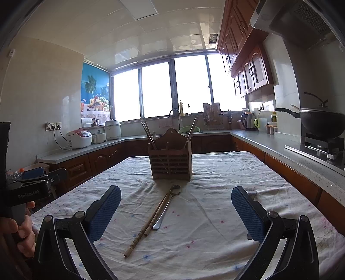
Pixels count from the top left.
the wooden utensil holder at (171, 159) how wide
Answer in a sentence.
The width across the wooden utensil holder at (171, 159) works out to 15.4 cm.
